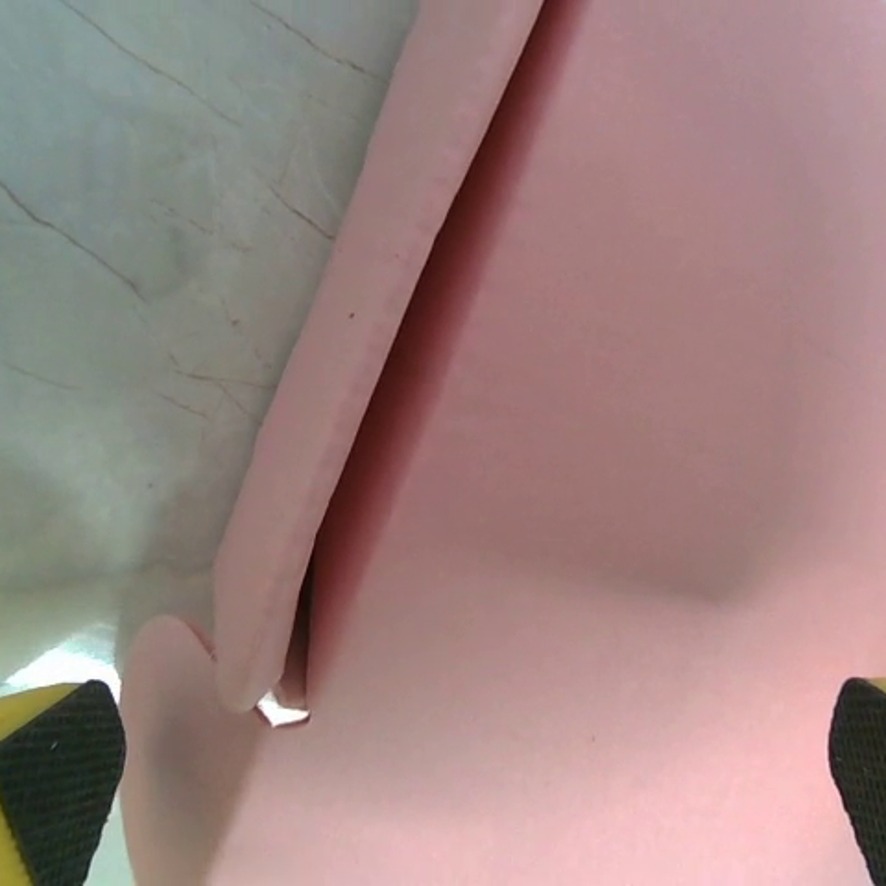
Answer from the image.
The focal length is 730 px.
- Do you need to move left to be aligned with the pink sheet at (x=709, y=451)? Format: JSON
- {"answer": false}
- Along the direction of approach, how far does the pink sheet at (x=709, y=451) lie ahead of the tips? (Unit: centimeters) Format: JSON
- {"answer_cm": 3.0}
